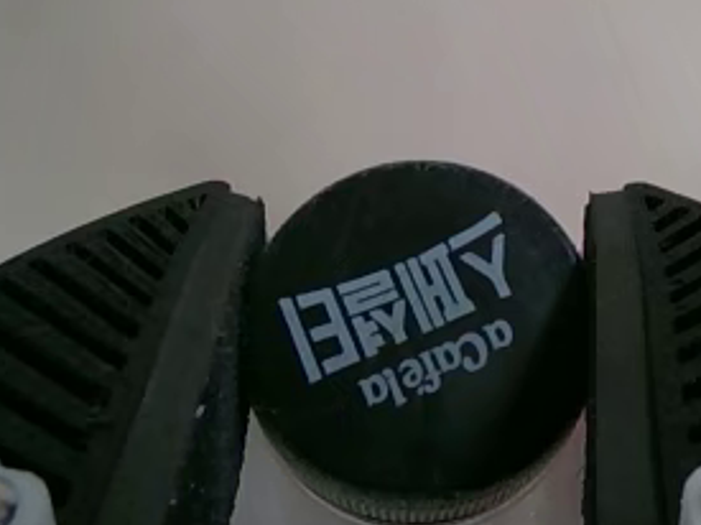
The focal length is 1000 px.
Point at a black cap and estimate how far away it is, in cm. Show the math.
Location: (419, 296)
Opposite edges: (415, 164), (415, 521)
Size in the image = 521 − 164 = 357 px
Actual size ≈ 4.0 cm
Distance = focal length × actual size ÷ size in the image = 1000 × 4.0 ÷ 357 = 11.2 cm
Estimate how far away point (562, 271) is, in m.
0.113
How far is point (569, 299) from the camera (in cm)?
11.2
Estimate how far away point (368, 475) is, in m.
0.105
